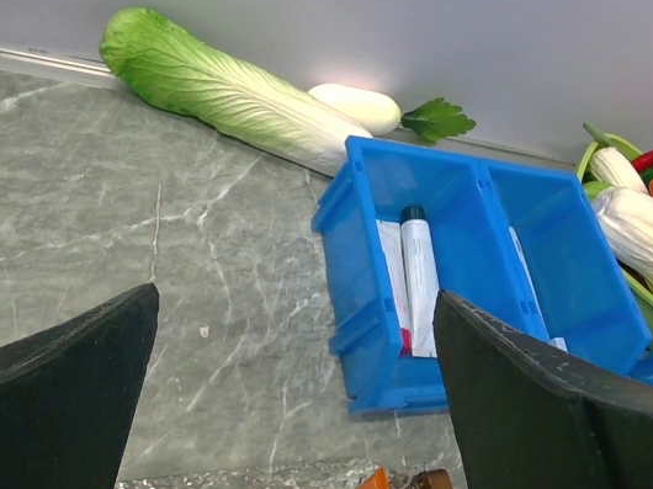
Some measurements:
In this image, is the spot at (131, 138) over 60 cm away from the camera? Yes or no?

no

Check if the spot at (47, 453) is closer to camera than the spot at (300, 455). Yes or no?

yes

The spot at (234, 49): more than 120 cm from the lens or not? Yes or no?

no

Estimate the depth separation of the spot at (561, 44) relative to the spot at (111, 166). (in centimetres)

12.3

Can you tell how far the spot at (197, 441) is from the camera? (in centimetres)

38.1

